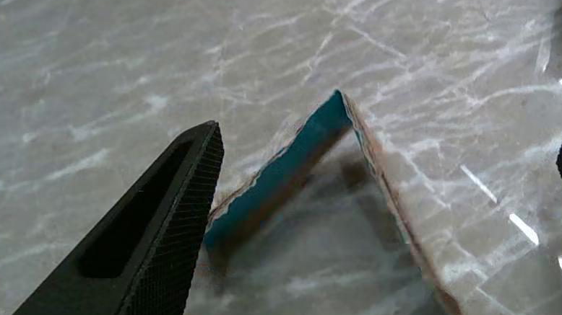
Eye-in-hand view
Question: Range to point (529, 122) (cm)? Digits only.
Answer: 13.7

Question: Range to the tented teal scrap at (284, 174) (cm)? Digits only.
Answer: 14.2

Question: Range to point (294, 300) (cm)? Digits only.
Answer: 12.1

